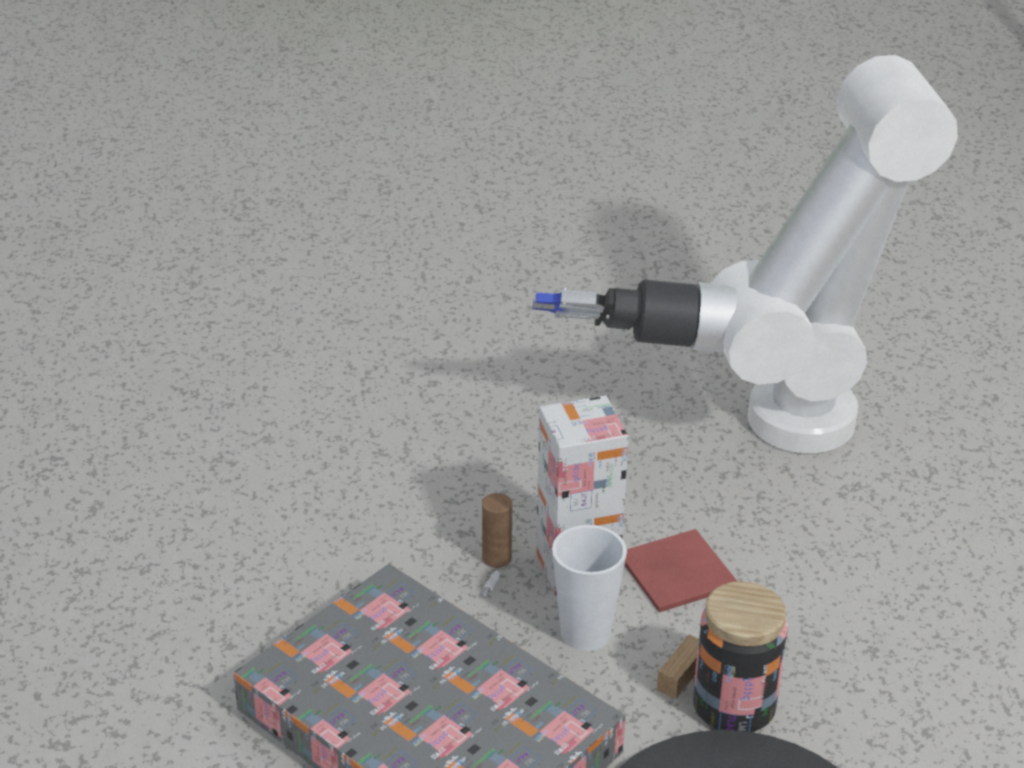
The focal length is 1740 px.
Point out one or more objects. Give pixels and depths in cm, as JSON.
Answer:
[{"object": "tile", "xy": [677, 570], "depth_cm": 180.4}]

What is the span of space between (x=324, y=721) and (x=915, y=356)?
0.932 m

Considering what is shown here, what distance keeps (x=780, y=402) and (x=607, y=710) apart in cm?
52.9

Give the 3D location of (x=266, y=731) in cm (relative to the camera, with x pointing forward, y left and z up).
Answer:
(162.9, 23.0, -32.6)

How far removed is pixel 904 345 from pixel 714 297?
0.413 meters

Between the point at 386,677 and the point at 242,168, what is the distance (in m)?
1.089

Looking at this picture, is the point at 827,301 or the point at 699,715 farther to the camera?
the point at 827,301

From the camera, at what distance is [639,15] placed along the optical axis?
2.930 meters

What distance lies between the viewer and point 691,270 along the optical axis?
2285 mm

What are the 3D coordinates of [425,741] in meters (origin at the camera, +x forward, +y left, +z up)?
(1.554, 0.077, -0.320)

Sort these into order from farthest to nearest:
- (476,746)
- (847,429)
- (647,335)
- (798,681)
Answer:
(847,429) → (647,335) → (798,681) → (476,746)

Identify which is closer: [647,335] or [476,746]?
[476,746]

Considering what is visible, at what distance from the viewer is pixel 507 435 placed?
1.998 meters

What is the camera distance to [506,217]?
2391 mm

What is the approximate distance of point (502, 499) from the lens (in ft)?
5.855

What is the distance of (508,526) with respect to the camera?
1.787 m

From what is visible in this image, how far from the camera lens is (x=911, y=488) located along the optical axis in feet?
6.319

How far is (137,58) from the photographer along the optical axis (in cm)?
278.3
